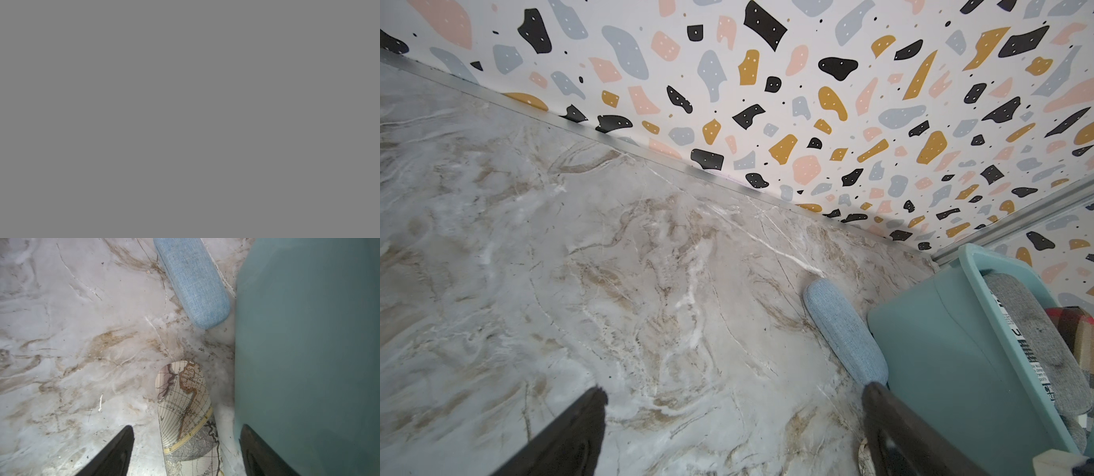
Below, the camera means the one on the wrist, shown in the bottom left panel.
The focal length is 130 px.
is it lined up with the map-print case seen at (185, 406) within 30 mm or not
Yes.

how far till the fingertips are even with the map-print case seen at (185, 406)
Along the tool axis, the map-print case seen at (185, 406) sits beyond the tool tip by 41 mm.

